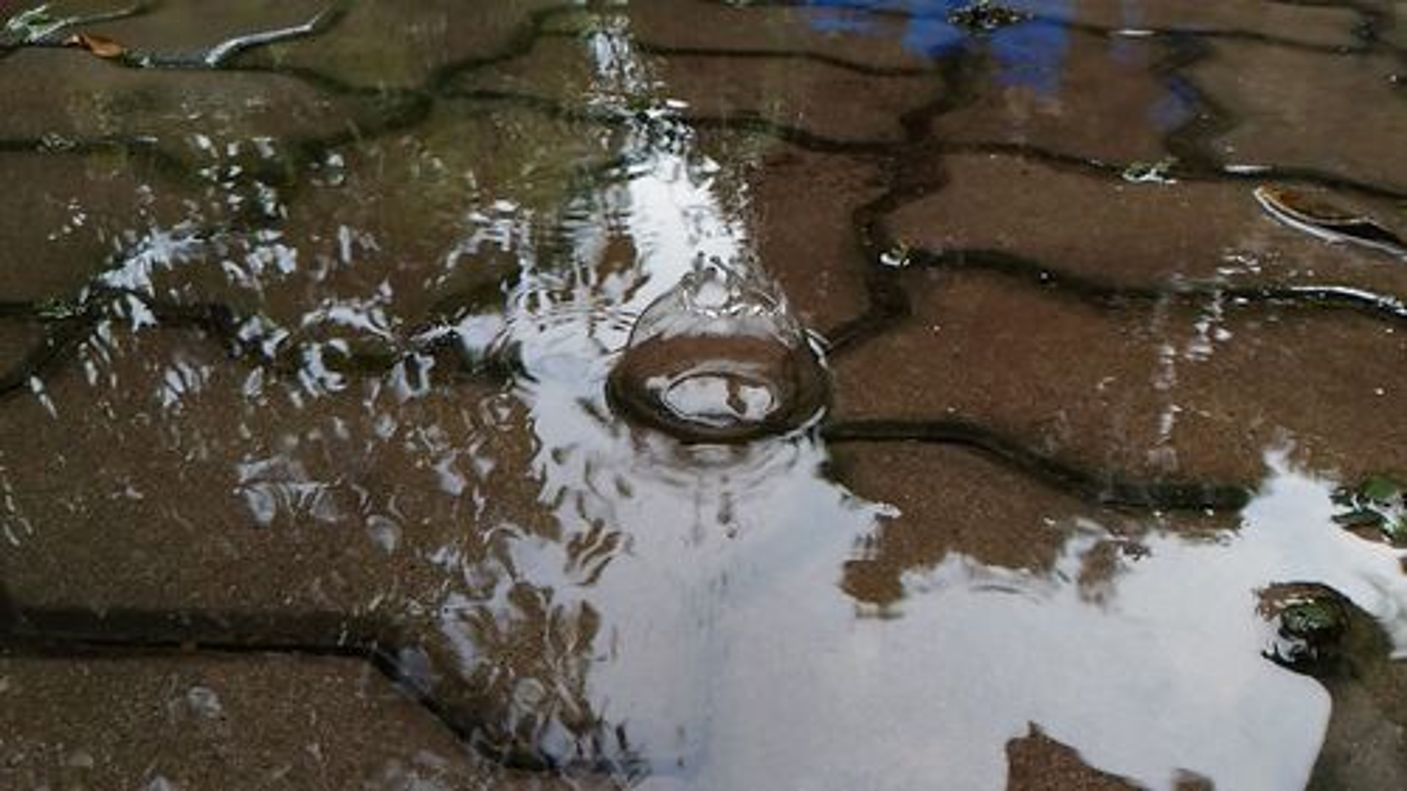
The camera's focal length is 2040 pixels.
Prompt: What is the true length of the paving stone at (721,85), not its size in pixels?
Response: about 20.0 centimetres

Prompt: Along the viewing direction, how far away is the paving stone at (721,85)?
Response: about 87.6 centimetres

